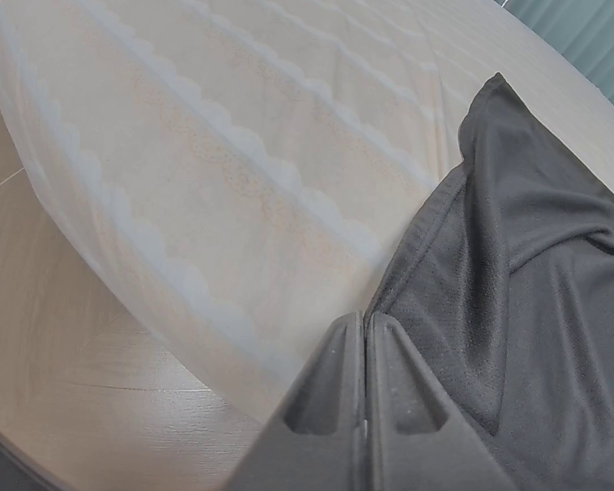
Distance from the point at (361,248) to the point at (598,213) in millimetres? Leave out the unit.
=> 320
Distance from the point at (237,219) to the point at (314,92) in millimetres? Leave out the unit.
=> 116
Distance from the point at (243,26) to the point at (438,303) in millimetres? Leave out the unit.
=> 260
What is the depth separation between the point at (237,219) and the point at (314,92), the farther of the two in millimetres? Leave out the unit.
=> 47
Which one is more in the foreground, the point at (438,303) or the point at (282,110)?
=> point at (438,303)
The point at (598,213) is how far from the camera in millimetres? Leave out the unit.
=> 241
